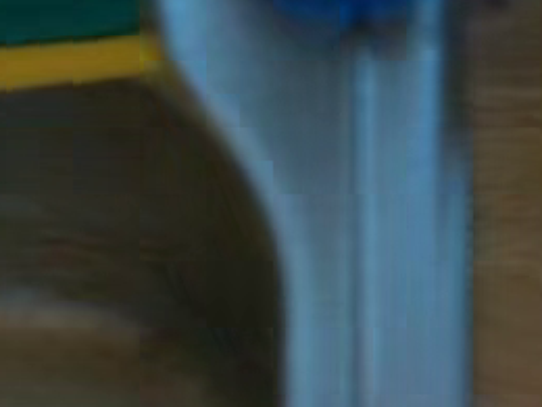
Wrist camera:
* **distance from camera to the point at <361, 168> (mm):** 298
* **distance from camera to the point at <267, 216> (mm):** 296
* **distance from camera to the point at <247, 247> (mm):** 319
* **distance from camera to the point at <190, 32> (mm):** 308
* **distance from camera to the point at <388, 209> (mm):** 294
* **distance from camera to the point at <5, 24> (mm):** 297
